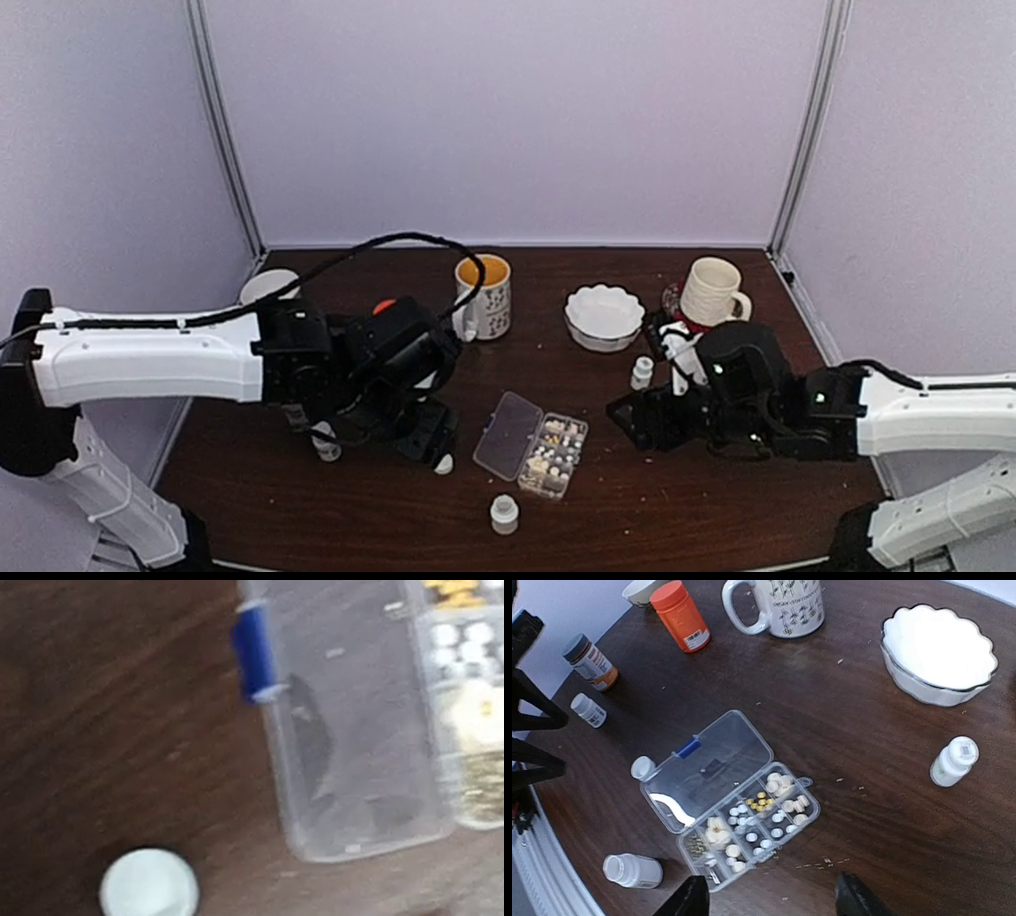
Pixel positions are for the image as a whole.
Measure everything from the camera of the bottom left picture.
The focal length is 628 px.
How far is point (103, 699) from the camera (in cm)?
21.4
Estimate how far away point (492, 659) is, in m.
0.216
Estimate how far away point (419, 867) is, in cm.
21.4
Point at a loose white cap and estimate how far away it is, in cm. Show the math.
Pixel: (148, 894)
Endpoints: (99, 894), (198, 894)
Span in pixels = 198 - 99 = 99 px
Physical span ≈ 3.2 cm
Depth = focal length × physical span / span in pixels = 628 × 3.2 / 99 = 20.3 cm
